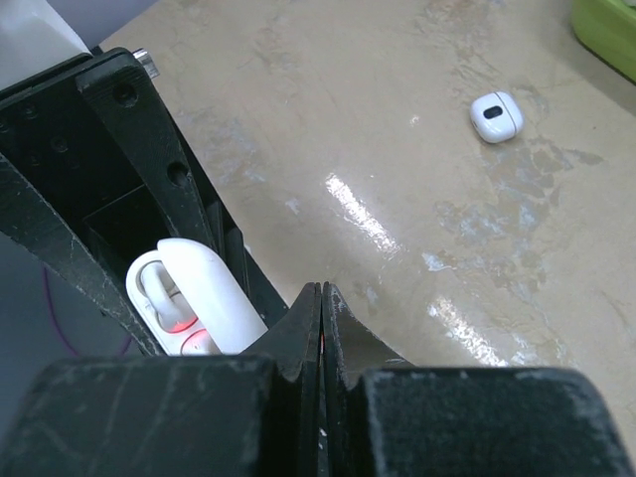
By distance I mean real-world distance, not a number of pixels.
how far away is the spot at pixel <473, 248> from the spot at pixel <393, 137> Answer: about 15.0 cm
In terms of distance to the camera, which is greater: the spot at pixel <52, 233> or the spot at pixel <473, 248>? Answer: the spot at pixel <473, 248>
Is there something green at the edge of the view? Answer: Yes, in the top right corner
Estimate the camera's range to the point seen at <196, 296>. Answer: about 12.9 cm
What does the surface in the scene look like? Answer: Shiny beige with worn patches
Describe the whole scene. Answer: A black gripper reaches in from the bottom over a glossy beige surface with light reflections. On the left, a white case with a reddish glow inside sits against a black mechanical part, and a small white rounded object with a black oval lies farther off to the right. Part of a green container shows in the top right corner.
